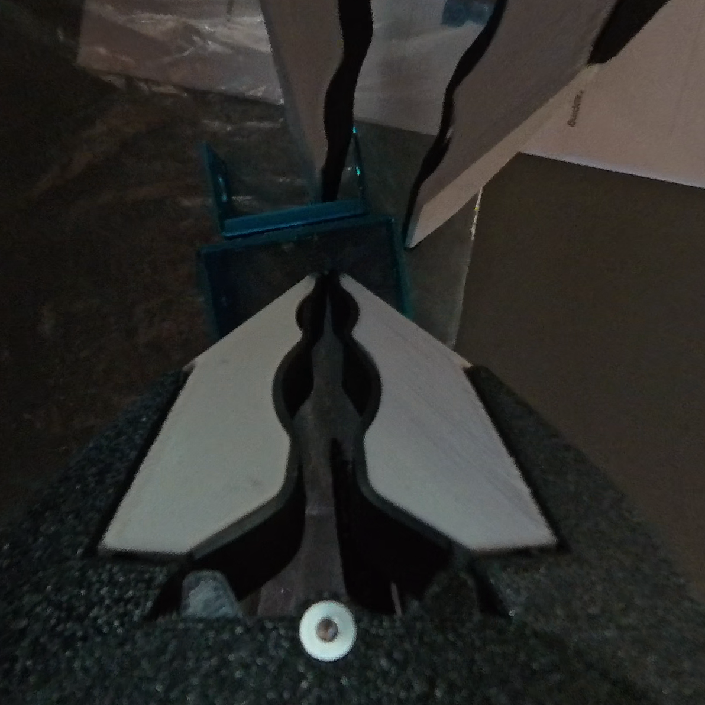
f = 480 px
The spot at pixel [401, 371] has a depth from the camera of 9.5 centimeters.
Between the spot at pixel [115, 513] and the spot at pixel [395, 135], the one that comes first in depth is the spot at pixel [115, 513].
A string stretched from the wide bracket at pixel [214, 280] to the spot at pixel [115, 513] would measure 8.2 centimeters.
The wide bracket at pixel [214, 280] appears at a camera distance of 13.7 centimeters.
